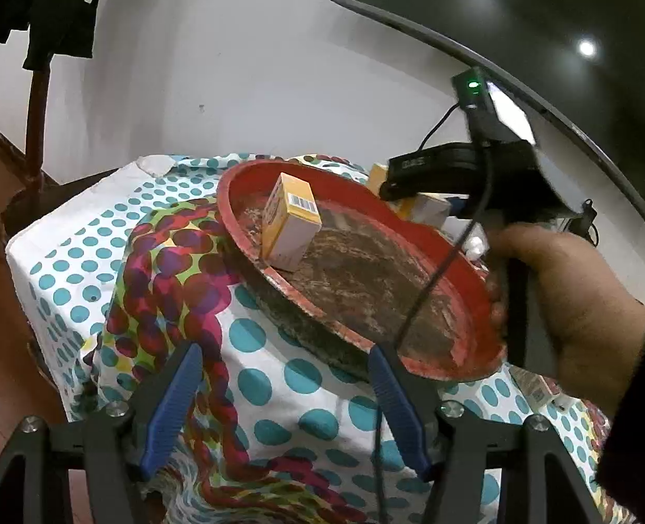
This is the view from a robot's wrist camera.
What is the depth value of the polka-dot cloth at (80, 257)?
33.9 centimeters or so.

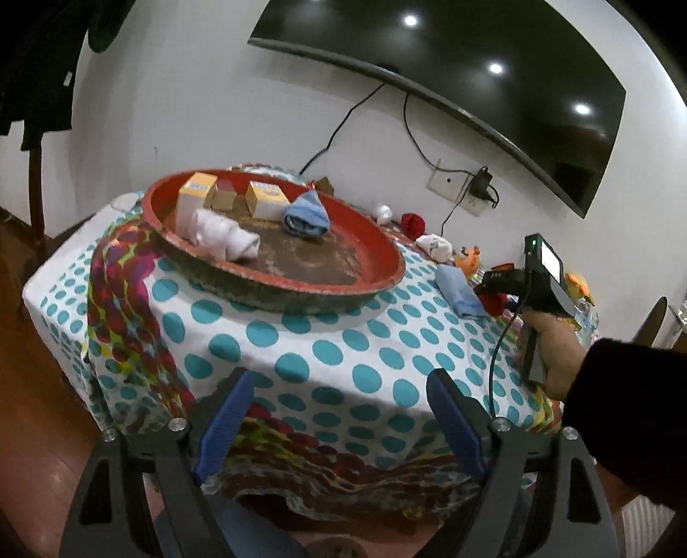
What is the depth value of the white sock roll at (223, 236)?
21.3 centimeters or so.

